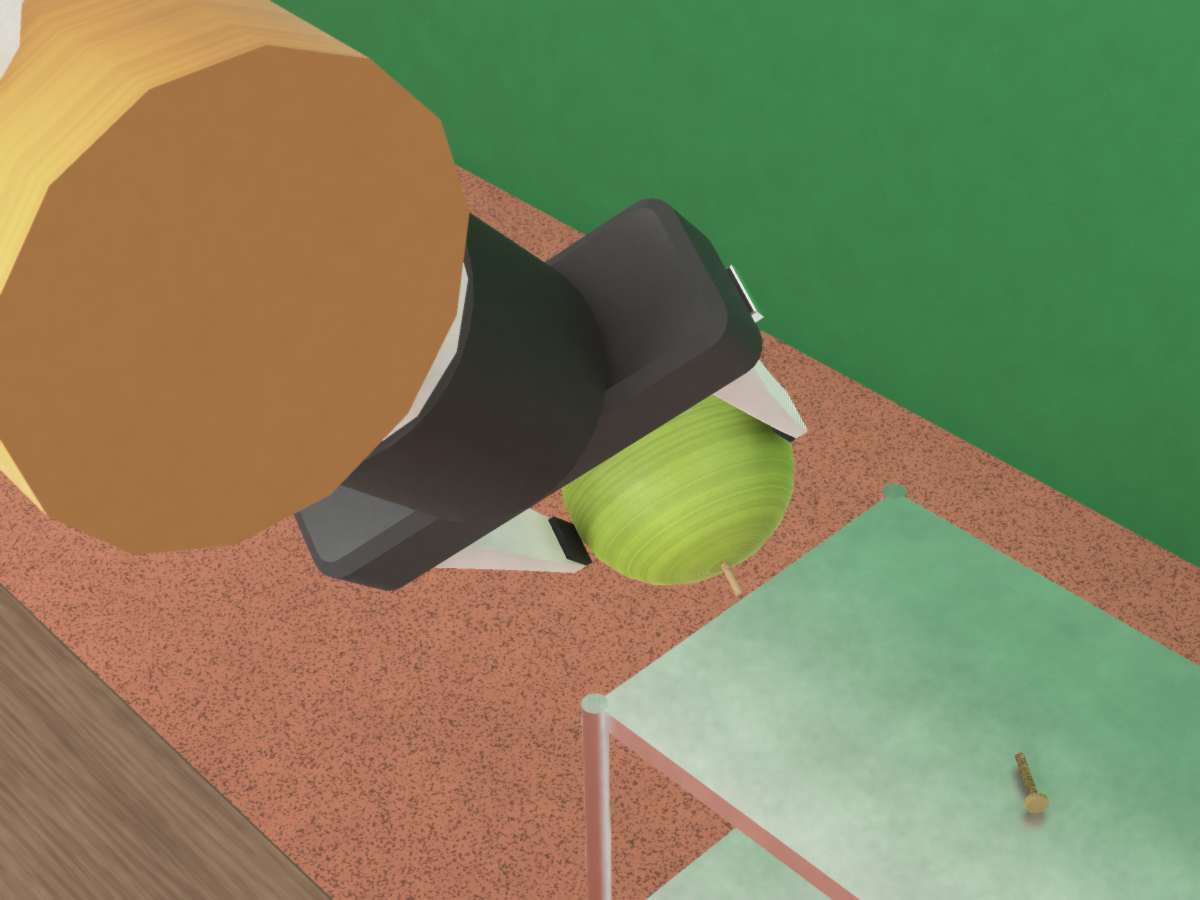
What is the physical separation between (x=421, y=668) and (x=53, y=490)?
2.06 m

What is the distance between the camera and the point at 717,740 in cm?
122.3

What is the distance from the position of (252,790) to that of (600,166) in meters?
1.21

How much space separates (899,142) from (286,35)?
2.28 m

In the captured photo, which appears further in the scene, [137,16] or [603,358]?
[603,358]

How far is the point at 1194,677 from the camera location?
126.0 cm

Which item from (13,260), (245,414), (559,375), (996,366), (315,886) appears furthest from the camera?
(996,366)

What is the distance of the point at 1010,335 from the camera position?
2.50 metres

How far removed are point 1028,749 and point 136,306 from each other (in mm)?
1022

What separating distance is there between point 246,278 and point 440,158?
0.04 m

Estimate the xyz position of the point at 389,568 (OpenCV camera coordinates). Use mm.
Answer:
(-50, 28, 456)

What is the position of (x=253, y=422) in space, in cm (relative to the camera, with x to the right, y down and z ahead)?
(-5.3, -0.4, 29.5)

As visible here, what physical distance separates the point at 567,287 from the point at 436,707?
1.89 metres

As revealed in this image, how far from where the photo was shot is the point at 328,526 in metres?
0.45

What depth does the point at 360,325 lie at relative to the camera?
0.987ft

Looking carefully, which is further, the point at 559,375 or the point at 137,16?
the point at 559,375

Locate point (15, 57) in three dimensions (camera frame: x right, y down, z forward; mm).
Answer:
(-82, -55, 269)

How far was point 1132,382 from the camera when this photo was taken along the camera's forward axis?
2.38 meters

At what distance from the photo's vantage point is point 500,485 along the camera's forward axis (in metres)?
0.41

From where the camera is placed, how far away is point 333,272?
11.49 inches

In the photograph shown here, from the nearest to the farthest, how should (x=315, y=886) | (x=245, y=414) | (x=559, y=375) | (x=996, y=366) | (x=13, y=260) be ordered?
(x=13, y=260), (x=245, y=414), (x=559, y=375), (x=315, y=886), (x=996, y=366)

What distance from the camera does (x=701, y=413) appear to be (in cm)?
53.2

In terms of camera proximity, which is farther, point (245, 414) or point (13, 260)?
point (245, 414)
